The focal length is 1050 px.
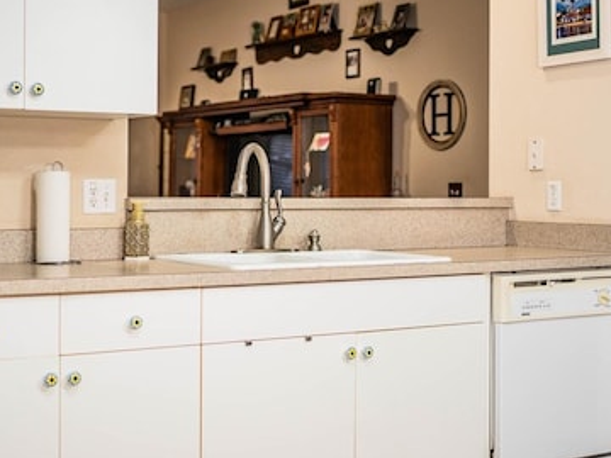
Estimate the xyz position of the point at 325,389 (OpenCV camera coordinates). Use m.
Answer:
(0.05, 0.44, 2.92)

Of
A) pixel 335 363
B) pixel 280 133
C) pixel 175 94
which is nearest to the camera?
pixel 335 363

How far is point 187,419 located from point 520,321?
1173mm

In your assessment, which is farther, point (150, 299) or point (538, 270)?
point (538, 270)

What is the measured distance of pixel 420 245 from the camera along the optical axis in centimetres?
382

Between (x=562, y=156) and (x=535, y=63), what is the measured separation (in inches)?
14.5

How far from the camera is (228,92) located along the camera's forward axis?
8.24 metres

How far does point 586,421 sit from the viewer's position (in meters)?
3.51

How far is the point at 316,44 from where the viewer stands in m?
7.20

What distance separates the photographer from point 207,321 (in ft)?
8.88

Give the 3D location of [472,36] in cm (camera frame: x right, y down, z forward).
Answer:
(95, -110, 603)

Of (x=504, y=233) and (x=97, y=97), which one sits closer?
(x=97, y=97)

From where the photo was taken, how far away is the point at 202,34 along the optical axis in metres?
8.61

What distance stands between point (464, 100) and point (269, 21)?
2.20 meters

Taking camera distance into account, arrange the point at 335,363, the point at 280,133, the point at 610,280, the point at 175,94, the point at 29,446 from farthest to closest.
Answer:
the point at 175,94 > the point at 280,133 > the point at 610,280 > the point at 335,363 > the point at 29,446

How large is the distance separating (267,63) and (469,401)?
491 centimetres

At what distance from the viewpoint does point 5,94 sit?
268 centimetres

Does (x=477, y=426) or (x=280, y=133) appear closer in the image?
(x=477, y=426)

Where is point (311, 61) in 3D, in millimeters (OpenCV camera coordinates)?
(41, -1163, 7291)

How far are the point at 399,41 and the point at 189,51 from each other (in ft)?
9.31

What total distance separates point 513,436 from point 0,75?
1884 mm

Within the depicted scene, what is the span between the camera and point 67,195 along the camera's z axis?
2.92 m

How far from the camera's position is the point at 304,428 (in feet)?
9.49
